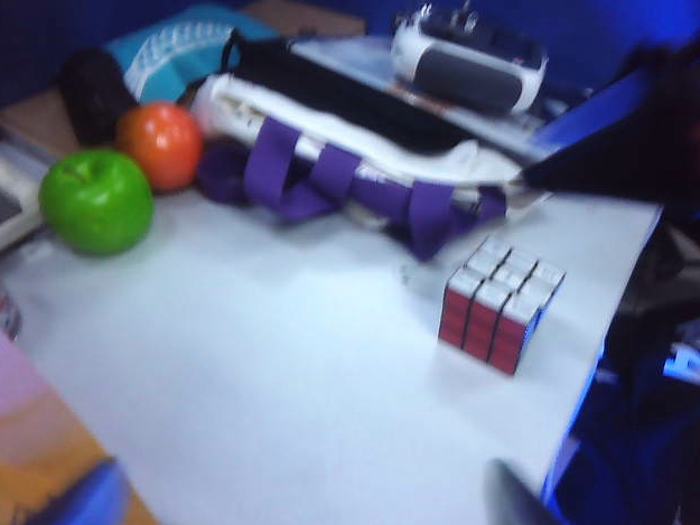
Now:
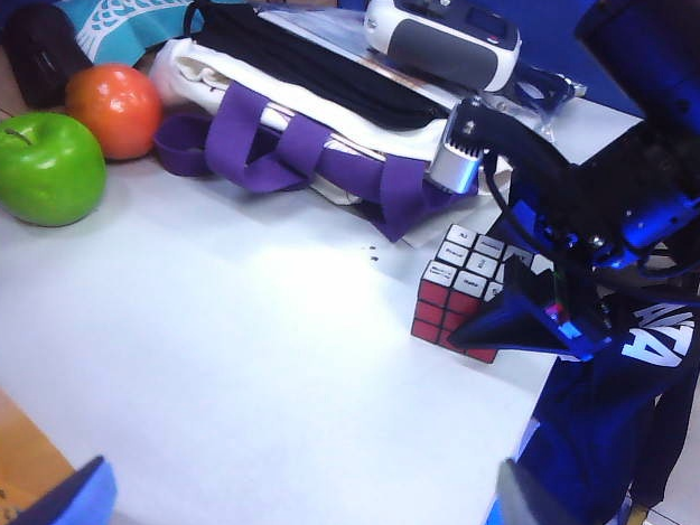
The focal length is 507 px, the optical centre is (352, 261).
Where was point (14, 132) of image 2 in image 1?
[70, 170]
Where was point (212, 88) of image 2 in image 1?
[249, 122]
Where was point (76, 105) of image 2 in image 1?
[125, 142]
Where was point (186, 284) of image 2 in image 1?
[227, 307]
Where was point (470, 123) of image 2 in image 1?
moved
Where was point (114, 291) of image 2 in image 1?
[162, 315]
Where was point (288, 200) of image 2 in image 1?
[321, 224]
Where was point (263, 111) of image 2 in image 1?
[297, 141]
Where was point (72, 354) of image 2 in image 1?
[124, 375]
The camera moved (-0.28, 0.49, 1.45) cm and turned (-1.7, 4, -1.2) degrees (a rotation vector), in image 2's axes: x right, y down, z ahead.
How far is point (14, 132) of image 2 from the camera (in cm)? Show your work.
Same point in image 1: (70, 170)
Lens distortion: small
Corrected for the turn = (70, 170) rotated by (1.7, -4, 1.2) degrees = (22, 144)
Parallax in y = 144 - 132 = 12 px
Pixels from centre = 144 - 261 = -117 px
Depth = (focal length * move down - pixels from centre * move ahead) / parallax = (507 * 0.49 - (-117) * 1.45) / 12 = (248.43 - (-169.65)) / 12 = 418.08 / 12 = 34.8 cm
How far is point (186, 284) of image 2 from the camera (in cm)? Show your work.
Same point in image 1: (227, 307)
Lens distortion: small
Corrected for the turn = (227, 307) rotated by (1.7, -4, 1.2) degrees = (188, 290)
Parallax in y = 290 - 284 = 6 px, too small to triangulate
Depth ~ 36.1 cm
